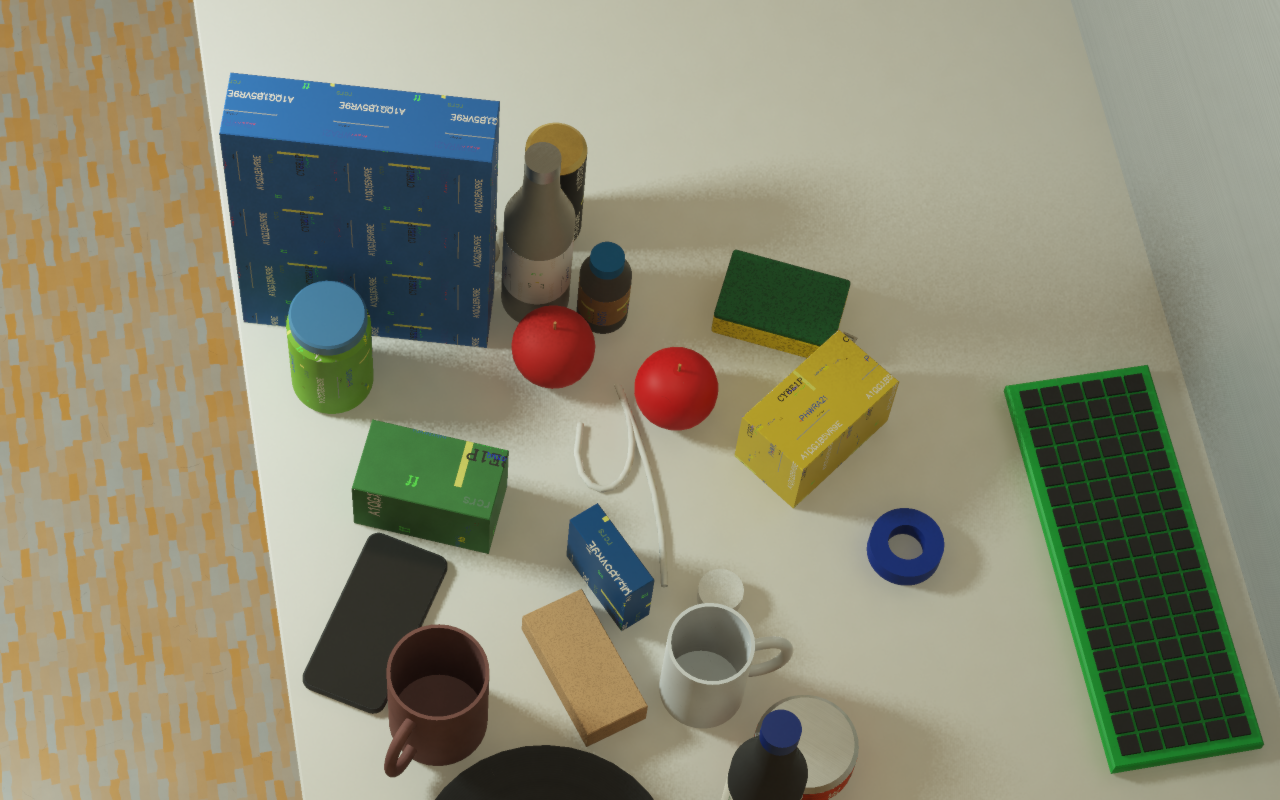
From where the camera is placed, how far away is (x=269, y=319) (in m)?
2.503

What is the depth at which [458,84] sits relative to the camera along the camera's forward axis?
2638mm

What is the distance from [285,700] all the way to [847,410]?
897 millimetres

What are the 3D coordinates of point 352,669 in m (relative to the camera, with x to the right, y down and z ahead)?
(-0.235, 0.221, 2.364)

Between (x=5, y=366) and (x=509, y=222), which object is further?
(x=5, y=366)

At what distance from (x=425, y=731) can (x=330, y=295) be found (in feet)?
1.242

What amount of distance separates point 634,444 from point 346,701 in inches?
13.26

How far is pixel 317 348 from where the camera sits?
93.41 inches

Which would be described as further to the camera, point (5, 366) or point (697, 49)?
point (5, 366)

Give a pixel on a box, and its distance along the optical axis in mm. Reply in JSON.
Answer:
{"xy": [584, 667], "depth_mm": 2354}

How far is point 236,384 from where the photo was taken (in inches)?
127.10

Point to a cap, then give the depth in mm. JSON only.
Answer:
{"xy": [721, 589], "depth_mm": 2407}

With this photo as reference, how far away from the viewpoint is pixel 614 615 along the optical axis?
7.856 ft

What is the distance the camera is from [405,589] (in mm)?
2399

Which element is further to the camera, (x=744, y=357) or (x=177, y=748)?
(x=177, y=748)

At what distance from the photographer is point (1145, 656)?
240.2 cm

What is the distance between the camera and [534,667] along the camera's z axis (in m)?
2.383

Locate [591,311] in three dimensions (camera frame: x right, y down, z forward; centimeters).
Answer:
(-4.2, -7.7, 249.8)

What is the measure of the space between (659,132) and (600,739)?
59.0 centimetres
